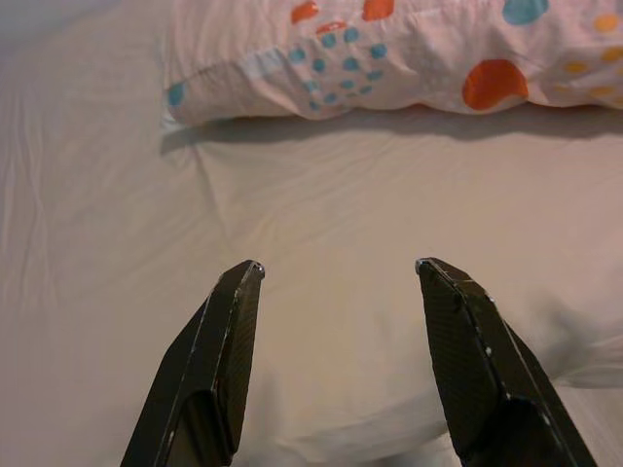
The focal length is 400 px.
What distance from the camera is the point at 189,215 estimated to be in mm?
470

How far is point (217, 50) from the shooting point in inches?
16.13

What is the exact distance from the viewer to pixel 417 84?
36.8cm

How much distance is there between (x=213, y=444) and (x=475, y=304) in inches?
2.30

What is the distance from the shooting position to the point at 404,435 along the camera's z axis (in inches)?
13.50

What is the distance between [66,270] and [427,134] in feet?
1.484

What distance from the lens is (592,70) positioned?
1.032 feet

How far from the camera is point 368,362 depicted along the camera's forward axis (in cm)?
34.8

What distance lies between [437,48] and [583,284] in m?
0.234

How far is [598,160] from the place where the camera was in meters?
0.365

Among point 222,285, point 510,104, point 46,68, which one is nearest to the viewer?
point 222,285

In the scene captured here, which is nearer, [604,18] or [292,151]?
[604,18]

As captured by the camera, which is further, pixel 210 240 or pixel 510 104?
pixel 210 240

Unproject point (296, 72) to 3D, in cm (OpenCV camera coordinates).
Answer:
(-1.8, -15.5, 38.6)

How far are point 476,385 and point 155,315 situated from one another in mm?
405

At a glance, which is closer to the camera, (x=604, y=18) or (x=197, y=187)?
(x=604, y=18)

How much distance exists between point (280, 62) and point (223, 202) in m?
0.169

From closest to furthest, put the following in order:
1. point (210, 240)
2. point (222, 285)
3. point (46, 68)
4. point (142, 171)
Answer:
point (222, 285)
point (210, 240)
point (142, 171)
point (46, 68)

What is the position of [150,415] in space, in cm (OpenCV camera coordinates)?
(-2.7, 3.0, 6.4)

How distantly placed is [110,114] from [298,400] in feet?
1.685

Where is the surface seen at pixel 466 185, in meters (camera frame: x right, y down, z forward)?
(0.148, -0.046, 0.389)

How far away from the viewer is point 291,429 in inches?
13.45

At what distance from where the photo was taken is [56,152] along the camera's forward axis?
23.46 inches
